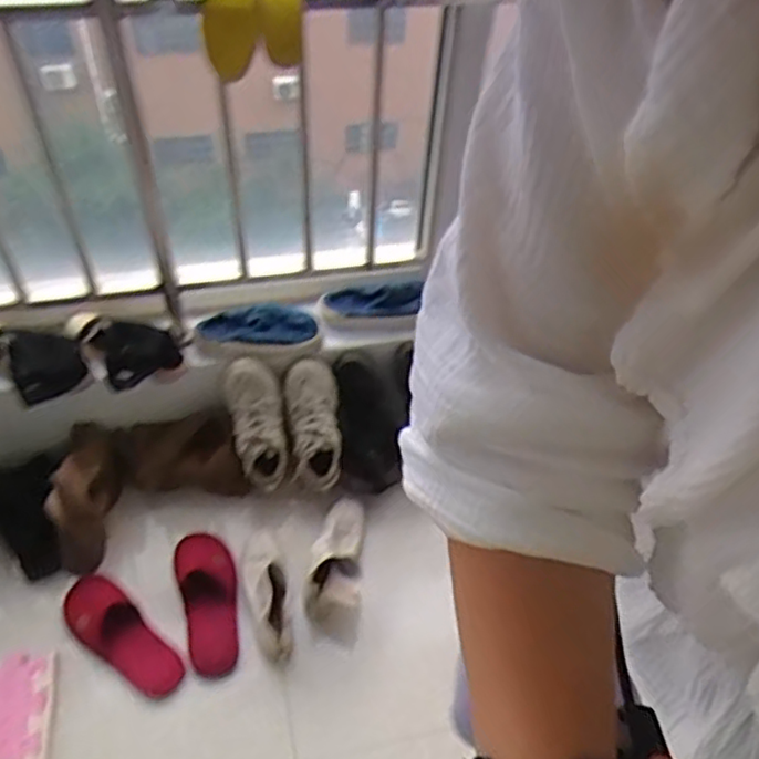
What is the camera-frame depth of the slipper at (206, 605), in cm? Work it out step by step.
Edge pixels: (197, 532), (223, 677)
Actual size across the line of sight ≈ 27.2 cm
Apparent size = √((223 − 197)² + (677 − 532)²) = 147 px
Focal length ≈ 720 px
Depth = focal length × actual size ÷ apparent size = 720 × 27.2 ÷ 147 = 133.2 cm
